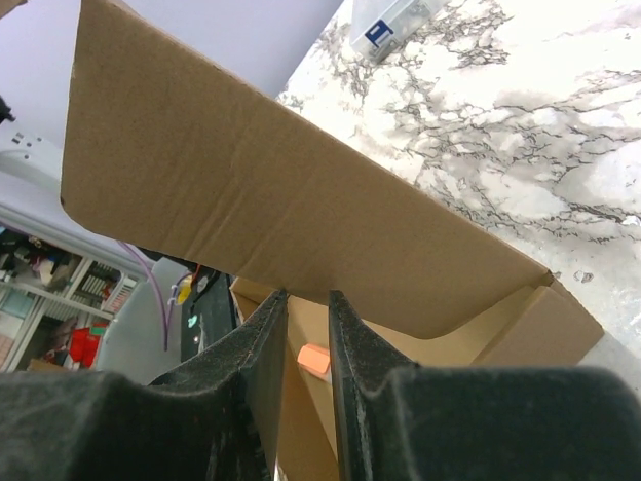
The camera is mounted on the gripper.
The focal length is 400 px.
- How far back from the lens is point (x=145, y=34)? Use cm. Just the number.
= 8.7
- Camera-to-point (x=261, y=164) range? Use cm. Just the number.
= 10.9
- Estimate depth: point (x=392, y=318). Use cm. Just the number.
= 16.8
